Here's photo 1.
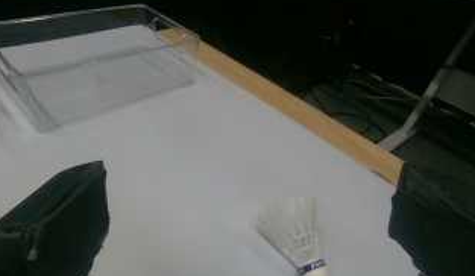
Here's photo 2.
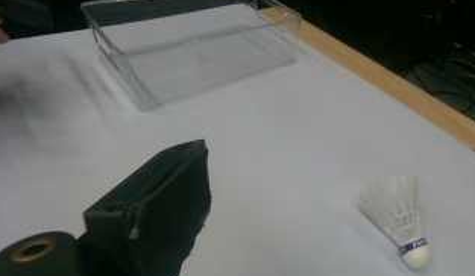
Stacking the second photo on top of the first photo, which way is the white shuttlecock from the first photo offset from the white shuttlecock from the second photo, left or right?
left
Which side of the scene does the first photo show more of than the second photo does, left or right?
right
